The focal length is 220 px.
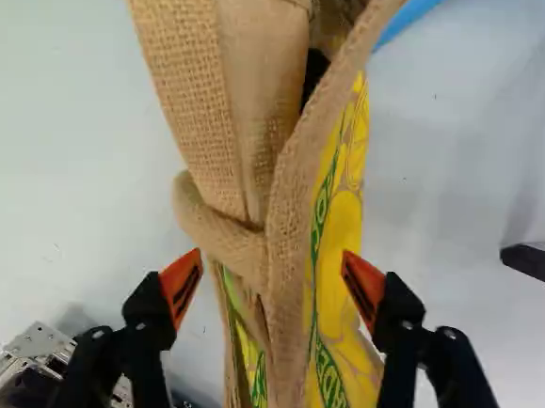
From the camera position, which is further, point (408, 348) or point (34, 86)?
point (34, 86)

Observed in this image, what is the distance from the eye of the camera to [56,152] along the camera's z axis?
33.2 cm

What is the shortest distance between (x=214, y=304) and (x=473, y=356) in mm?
394

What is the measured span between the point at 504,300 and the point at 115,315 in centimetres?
76.3

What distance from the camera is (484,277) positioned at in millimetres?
411

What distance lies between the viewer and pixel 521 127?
339mm

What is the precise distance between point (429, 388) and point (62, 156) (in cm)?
85.5

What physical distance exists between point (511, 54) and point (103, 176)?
62.1cm

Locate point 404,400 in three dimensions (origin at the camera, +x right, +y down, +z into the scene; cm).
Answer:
(5.0, 7.4, 8.0)

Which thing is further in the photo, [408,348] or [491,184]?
[491,184]

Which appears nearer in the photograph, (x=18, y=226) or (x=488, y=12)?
(x=488, y=12)

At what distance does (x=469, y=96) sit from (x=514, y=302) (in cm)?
42.2

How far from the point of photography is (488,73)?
31.8cm

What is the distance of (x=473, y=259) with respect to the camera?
400 mm

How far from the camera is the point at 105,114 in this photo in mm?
320

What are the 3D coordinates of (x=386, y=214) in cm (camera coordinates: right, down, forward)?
(18.8, 1.8, 37.1)

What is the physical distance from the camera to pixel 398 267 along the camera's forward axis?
15.72 inches

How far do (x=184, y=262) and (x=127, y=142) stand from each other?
26.2 cm

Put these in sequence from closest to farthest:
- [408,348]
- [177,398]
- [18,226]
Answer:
[408,348]
[18,226]
[177,398]

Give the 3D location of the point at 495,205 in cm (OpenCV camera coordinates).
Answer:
(37.5, 0.3, 37.2)

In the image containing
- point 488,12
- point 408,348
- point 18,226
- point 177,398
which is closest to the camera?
point 408,348

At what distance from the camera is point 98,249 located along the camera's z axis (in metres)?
0.377

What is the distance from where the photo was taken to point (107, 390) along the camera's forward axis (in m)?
0.097
